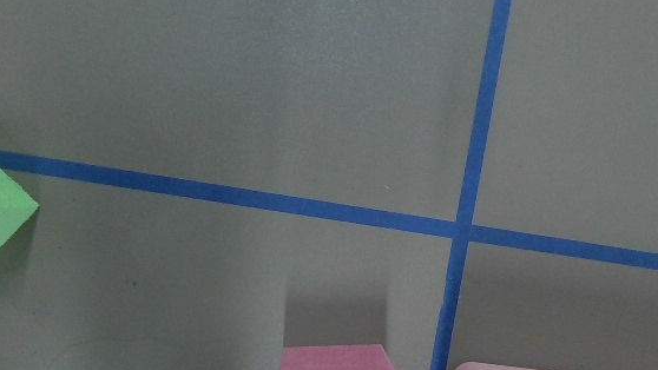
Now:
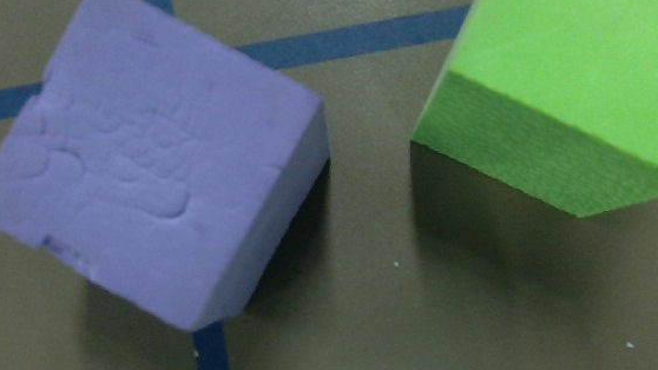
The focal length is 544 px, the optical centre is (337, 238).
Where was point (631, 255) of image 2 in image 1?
[36, 320]
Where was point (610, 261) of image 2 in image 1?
[24, 319]
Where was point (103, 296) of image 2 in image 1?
out of view
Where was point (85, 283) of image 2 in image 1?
out of view
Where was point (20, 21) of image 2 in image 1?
out of view
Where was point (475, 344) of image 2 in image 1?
out of view
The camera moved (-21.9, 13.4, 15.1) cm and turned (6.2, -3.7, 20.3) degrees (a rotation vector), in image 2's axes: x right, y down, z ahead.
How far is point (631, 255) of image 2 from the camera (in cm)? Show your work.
Same point in image 1: (36, 320)
Lens distortion: small
With the camera's turn undone = (36, 320) rotated by (-6.2, 3.7, -20.3) degrees = (128, 471)
Parallax in x = 128 − 631 = -503 px
Pixels from centre = 128 − 337 = -209 px
Depth = (focal length × move right − pixels from centre × move ahead) ÷ parallax = (544 × (-21.9) − (-209) × 15.1) ÷ (-503) = (-11913.6 − (-3155.9)) ÷ (-503) = -8757.7 ÷ (-503) = 17.4 cm
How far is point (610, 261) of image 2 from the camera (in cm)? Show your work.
Same point in image 1: (24, 319)
Lens distortion: small
With the camera's turn undone = (24, 319) rotated by (-6.2, 3.7, -20.3) degrees = (116, 474)
Parallax in x = 116 − 610 = -494 px
Pixels from centre = 116 − 337 = -221 px
Depth = (focal length × move right − pixels from centre × move ahead) ÷ parallax = (544 × (-21.9) − (-221) × 15.1) ÷ (-494) = (-11913.6 − (-3337.1)) ÷ (-494) = -8576.5 ÷ (-494) = 17.4 cm
